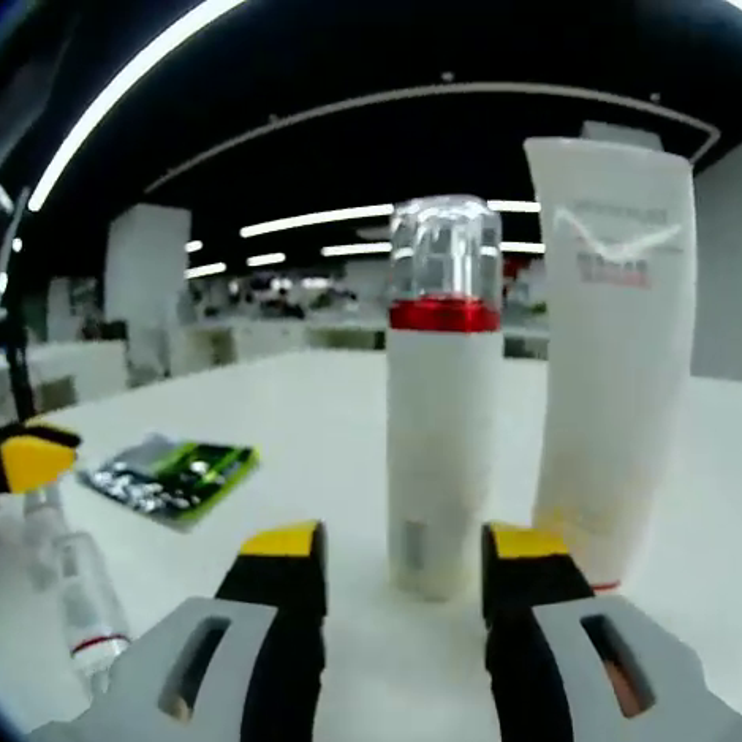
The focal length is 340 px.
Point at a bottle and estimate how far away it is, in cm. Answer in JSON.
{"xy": [445, 339], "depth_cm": 10.4}
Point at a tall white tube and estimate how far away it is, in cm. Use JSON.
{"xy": [617, 201], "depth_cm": 7.2}
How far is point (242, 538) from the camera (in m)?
0.164
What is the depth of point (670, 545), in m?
0.139
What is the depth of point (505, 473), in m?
0.253
